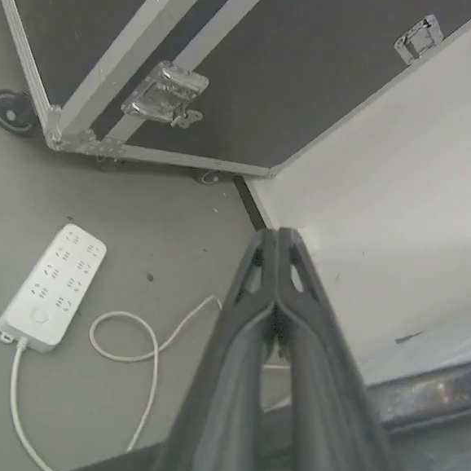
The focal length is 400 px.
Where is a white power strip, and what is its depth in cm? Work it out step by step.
Location: (39, 314)
Opposite edges: (28, 275), (77, 308)
Span in the image = √((77 − 28)² + (308 − 275)²) = 59 px
Physical span ≈ 9.8 cm
Depth = focal length × physical span ÷ span in the image = 400 × 9.8 ÷ 59 = 66.4 cm
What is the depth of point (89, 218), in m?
0.835
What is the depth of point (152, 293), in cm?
84.9
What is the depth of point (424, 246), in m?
1.106
